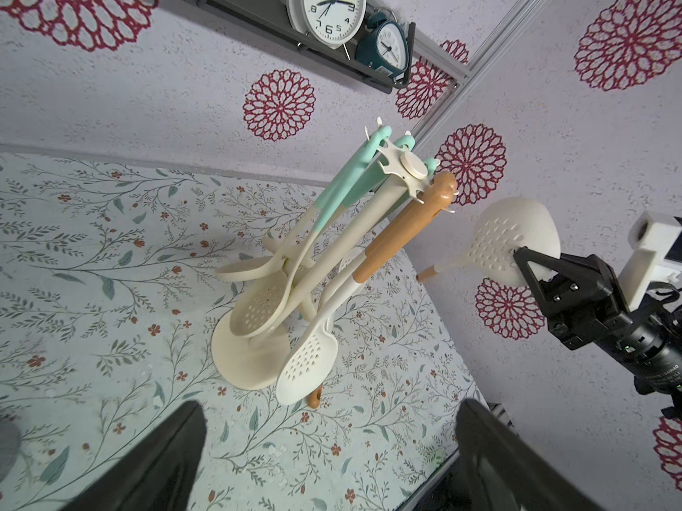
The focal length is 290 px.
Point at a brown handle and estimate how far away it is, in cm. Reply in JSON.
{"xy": [419, 213], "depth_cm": 23.7}
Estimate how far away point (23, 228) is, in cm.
41.5
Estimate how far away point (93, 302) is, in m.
0.41
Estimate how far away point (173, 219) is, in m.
0.55
